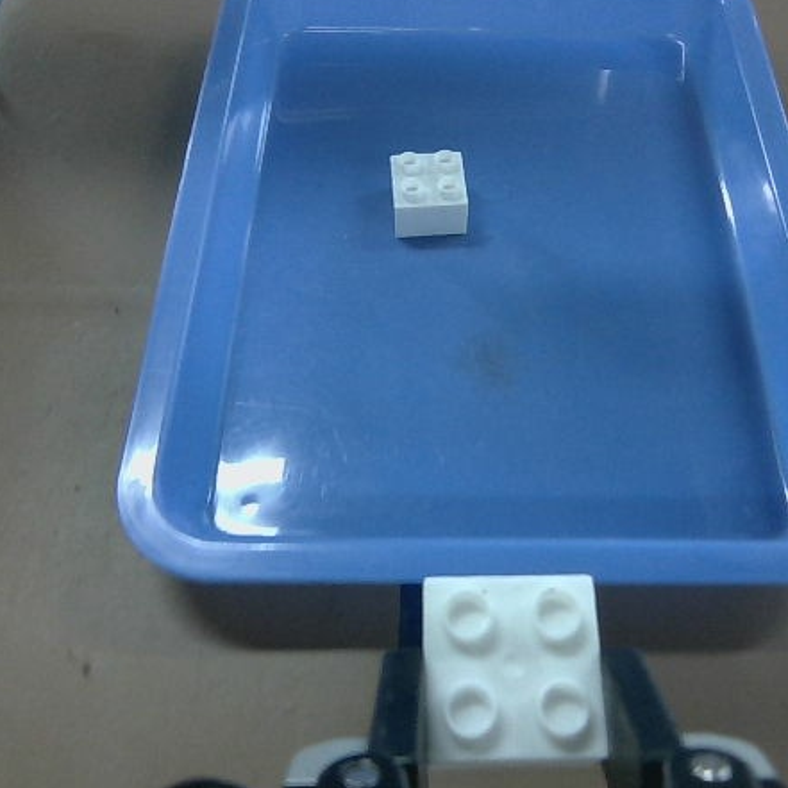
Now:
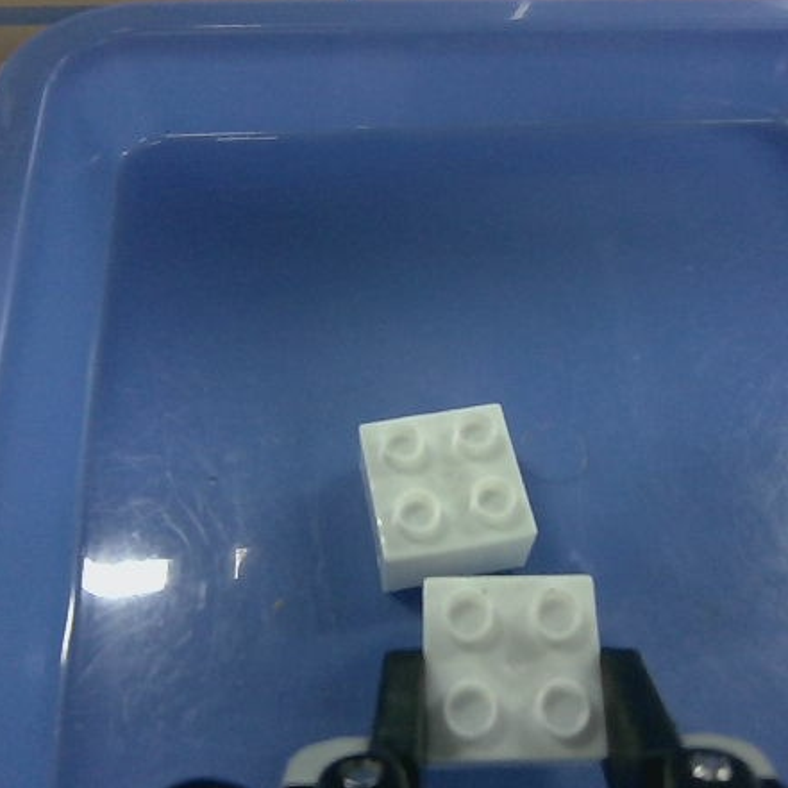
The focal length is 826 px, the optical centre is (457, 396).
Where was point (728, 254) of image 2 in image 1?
[613, 105]
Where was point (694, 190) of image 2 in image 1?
[603, 71]
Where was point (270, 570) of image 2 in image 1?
[343, 224]
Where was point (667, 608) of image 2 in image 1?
[533, 256]
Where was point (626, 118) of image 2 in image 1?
[572, 30]
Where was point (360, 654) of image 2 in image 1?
[381, 259]
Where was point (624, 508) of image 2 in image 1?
[522, 215]
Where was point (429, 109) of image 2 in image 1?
[455, 19]
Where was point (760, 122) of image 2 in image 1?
[655, 36]
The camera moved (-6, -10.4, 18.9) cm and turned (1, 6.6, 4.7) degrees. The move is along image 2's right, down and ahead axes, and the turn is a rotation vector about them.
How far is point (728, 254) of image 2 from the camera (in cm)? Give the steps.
Match in image 1: (613, 105)
Lens distortion: small
Corrected for the turn = (613, 105) rotated by (-1, -6.6, -4.7) degrees = (492, 117)
Disparity in x = 492 - 728 = -236 px
Pixels from centre = 492 - 457 = 35 px
Depth = (focal length × move right - pixels from centre × move ahead) / disparity = (826 × (-6) - 35 × 18.9) / (-236) = (-4956 - 661.5) / (-236) = -5617.5 / (-236) = 23.8 cm
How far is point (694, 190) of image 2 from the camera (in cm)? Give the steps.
Match in image 1: (603, 71)
Lens distortion: small
Corrected for the turn = (603, 71) rotated by (-1, -6.6, -4.7) degrees = (480, 84)
Disparity in x = 480 - 694 = -214 px
Pixels from centre = 480 - 457 = 23 px
Depth = (focal length × move right - pixels from centre × move ahead) / disparity = (826 × (-6) - 23 × 18.9) / (-214) = (-4956 - 434.7) / (-214) = -5390.7 / (-214) = 25.2 cm
